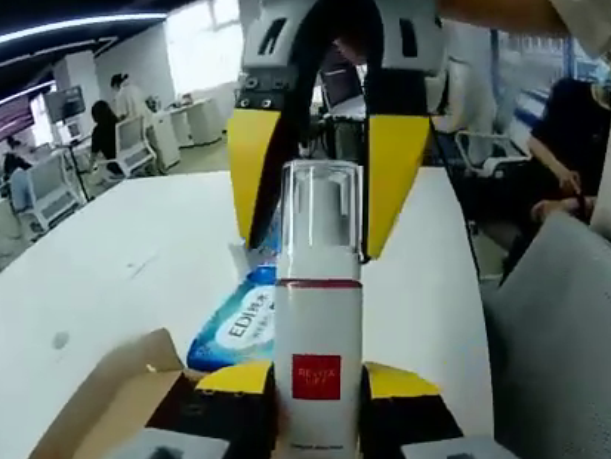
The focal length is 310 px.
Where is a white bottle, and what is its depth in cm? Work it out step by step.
Position in the image: (317, 362)
Endpoints: (275, 328), (360, 328)
Size in the image = 360 − 275 = 85 px
Actual size ≈ 2.6 cm
Distance from the camera = focal length × actual size ÷ size in the image = 310 × 2.6 ÷ 85 = 9.5 cm
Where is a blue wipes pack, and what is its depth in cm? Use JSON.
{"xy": [238, 322], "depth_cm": 33.0}
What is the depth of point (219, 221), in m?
0.641
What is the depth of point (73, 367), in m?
0.304
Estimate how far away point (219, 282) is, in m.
0.460
